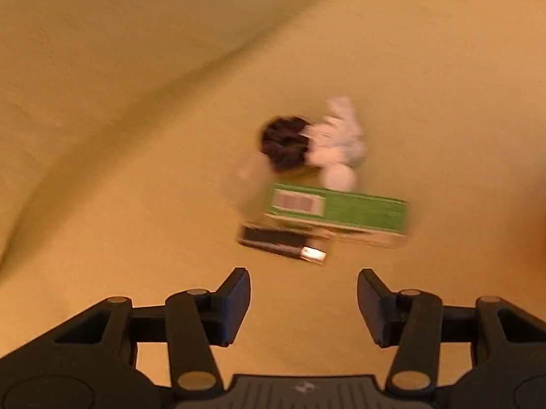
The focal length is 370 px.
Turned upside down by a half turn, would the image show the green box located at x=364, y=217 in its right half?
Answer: No
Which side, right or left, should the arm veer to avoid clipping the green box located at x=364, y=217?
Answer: Left
